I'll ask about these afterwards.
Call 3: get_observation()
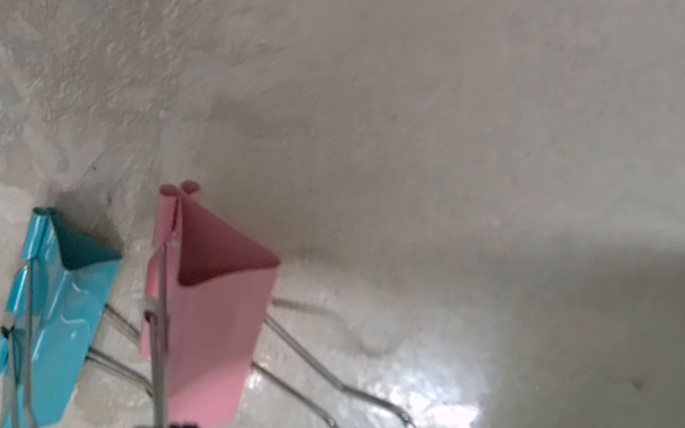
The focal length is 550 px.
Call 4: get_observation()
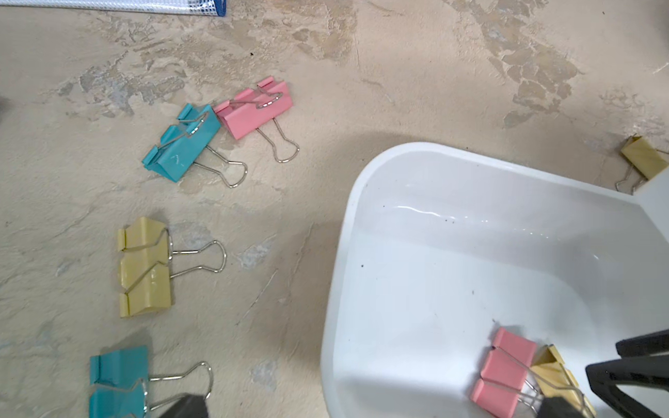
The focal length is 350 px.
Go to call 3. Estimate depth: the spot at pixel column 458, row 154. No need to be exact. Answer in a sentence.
The camera is separated from the spot at pixel column 458, row 154 by 110mm.
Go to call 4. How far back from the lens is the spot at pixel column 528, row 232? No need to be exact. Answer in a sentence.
The spot at pixel column 528, row 232 has a depth from the camera of 251mm.
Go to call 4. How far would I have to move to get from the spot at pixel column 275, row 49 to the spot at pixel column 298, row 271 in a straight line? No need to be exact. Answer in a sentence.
The estimated distance from the spot at pixel column 298, row 271 to the spot at pixel column 275, row 49 is 165mm.
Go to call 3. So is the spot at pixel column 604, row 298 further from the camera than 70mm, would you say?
yep
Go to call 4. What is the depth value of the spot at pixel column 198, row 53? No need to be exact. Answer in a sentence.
The range from the camera to the spot at pixel column 198, row 53 is 273mm.
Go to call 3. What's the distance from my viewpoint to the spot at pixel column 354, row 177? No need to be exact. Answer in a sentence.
Relative to the camera, the spot at pixel column 354, row 177 sits at a depth of 113mm.
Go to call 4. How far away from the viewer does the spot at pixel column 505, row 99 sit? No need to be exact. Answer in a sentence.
Seen from the camera, the spot at pixel column 505, row 99 lies at a depth of 293mm.
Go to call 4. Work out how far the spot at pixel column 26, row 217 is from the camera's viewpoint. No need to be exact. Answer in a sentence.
The z-distance from the camera to the spot at pixel column 26, row 217 is 227mm.
